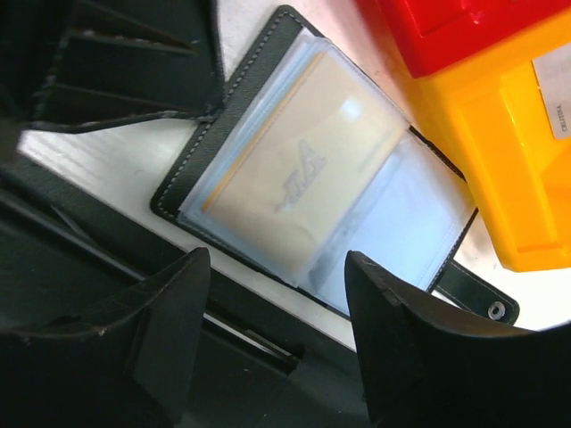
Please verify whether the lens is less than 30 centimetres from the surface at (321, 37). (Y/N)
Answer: Y
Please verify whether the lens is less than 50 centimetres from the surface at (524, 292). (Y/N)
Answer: Y
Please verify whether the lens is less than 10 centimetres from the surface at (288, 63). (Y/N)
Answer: N
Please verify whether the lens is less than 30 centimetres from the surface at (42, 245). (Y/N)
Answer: Y
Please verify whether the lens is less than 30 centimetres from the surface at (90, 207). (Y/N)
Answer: Y
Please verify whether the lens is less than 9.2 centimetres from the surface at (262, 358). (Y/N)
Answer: N
